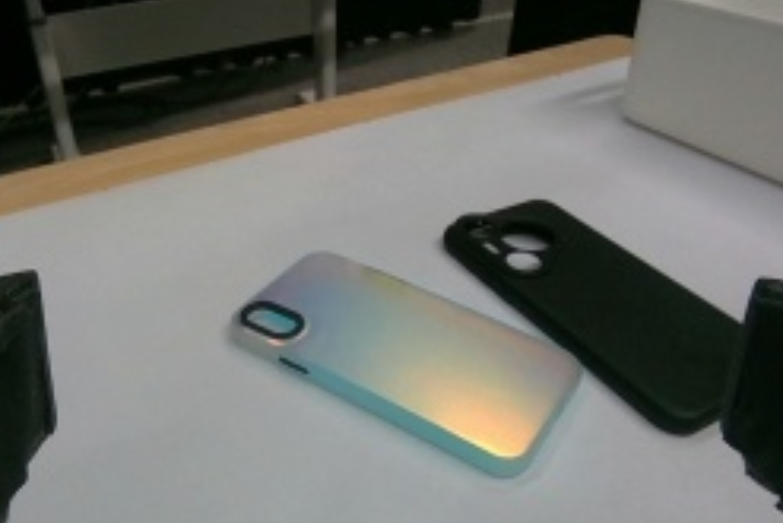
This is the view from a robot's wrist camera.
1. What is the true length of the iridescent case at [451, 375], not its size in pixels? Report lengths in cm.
It's about 14.3 centimetres long.
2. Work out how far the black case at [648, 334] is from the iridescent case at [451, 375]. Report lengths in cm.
Around 9.5 centimetres.
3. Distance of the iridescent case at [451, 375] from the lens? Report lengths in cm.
Roughly 28.5 centimetres from the viewpoint.
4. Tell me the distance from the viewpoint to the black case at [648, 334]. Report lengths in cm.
The depth is 30.5 centimetres.
